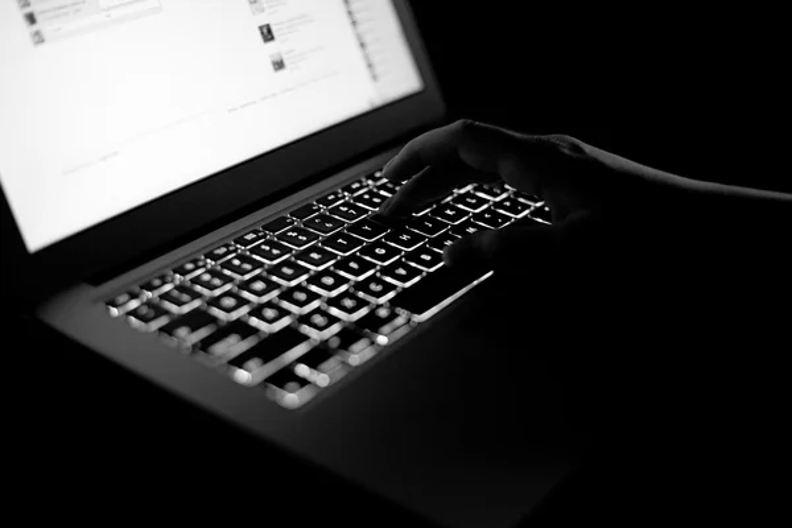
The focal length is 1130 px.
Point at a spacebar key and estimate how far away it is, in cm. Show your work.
Position in the image: (437, 291)
Edges: (392, 305), (489, 271)
Size in the image = √((489 - 392)² + (305 - 271)²) = 103 px
True size ≈ 5.4 cm
Depth = focal length × true size / size in the image = 1130 × 5.4 / 103 = 59.2 cm
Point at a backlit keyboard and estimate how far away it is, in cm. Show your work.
Position in the image: (317, 285)
Edges: (131, 325), (547, 210)
Size in the image = √((547 - 131)² + (325 - 210)²) = 432 px
True size ≈ 22.5 cm
Depth = focal length × true size / size in the image = 1130 × 22.5 / 432 = 58.9 cm
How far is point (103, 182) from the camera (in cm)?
61.3
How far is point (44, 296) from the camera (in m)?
0.591
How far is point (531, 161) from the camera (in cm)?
63.3
